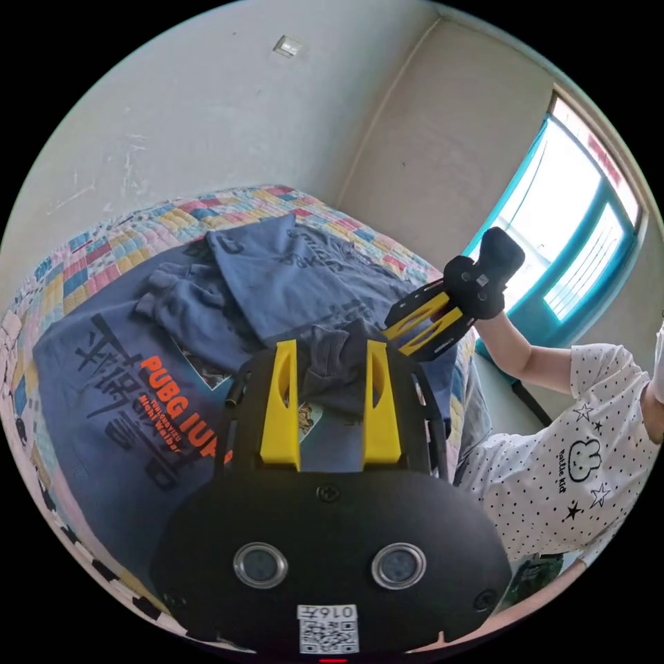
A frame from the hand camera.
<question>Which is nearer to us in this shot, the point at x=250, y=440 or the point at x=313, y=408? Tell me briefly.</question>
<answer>The point at x=250, y=440, it seems.</answer>
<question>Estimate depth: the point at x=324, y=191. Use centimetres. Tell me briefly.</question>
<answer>Looks like 112.8 cm.</answer>
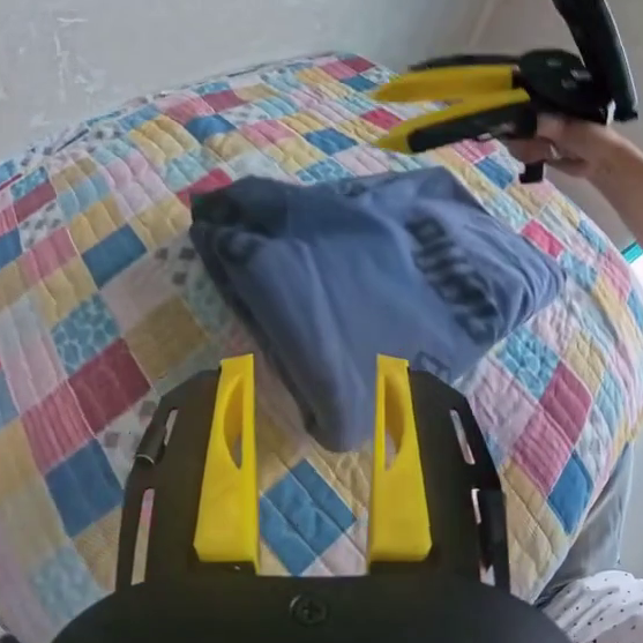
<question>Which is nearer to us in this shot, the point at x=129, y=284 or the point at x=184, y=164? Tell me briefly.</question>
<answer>The point at x=129, y=284, it seems.</answer>
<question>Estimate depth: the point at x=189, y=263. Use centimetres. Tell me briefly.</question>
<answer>Looks like 34.9 cm.</answer>
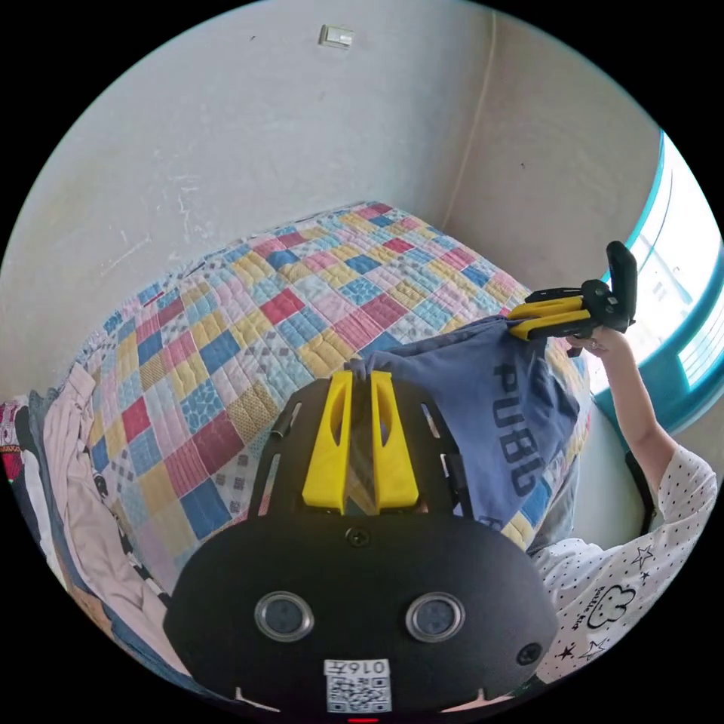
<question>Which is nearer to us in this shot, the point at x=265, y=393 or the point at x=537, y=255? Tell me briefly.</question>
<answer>The point at x=265, y=393, it seems.</answer>
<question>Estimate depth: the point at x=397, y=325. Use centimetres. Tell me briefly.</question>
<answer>Looks like 39.2 cm.</answer>
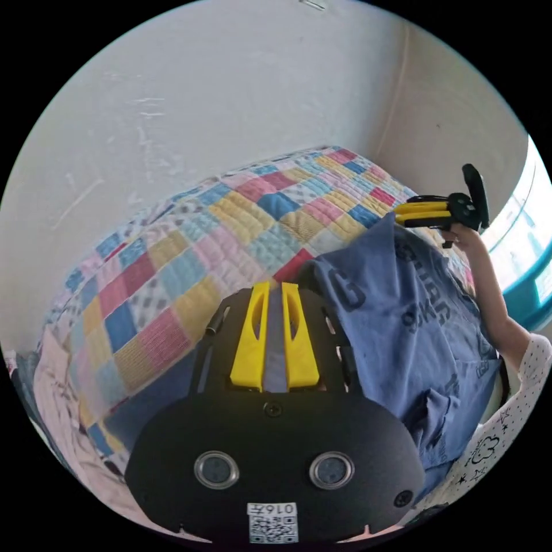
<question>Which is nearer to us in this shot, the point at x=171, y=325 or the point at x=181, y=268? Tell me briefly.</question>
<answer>The point at x=171, y=325, it seems.</answer>
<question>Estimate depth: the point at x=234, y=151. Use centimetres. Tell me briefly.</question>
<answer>Looks like 34.8 cm.</answer>
